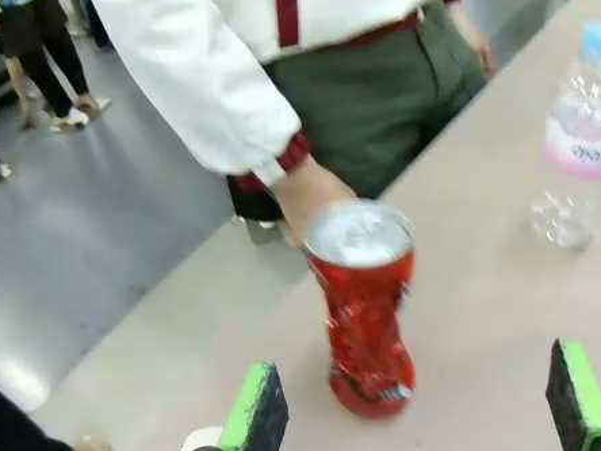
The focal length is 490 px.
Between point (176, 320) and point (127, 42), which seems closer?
point (127, 42)

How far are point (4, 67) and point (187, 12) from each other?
13.804 ft

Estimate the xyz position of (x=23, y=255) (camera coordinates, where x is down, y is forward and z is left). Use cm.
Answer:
(12.9, 199.1, 126.1)

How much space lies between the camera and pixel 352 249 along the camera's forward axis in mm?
218

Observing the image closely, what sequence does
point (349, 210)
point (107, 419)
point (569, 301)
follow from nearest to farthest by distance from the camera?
point (349, 210) < point (569, 301) < point (107, 419)

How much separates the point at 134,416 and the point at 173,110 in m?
1.132

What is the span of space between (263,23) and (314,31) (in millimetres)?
55

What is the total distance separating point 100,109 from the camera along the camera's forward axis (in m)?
2.923

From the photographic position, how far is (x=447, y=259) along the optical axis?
0.357 metres

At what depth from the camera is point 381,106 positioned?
590 mm

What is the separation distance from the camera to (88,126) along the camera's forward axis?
2792 mm

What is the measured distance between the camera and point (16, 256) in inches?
78.95

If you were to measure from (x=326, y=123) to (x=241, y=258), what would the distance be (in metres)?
1.118

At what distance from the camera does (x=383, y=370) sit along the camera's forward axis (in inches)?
9.76

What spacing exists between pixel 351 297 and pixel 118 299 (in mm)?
1597

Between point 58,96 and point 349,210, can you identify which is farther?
point 58,96

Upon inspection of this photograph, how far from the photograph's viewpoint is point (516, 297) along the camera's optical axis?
31.7 cm

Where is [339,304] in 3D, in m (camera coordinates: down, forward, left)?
(0.037, 0.230, -0.018)

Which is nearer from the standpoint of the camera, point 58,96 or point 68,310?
point 68,310

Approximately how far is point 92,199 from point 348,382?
85.32 inches

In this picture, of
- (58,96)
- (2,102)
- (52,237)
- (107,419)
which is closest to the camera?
(107,419)

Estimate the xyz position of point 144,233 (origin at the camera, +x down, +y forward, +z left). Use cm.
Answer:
(3.1, 189.4, 62.4)

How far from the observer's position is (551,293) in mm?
312
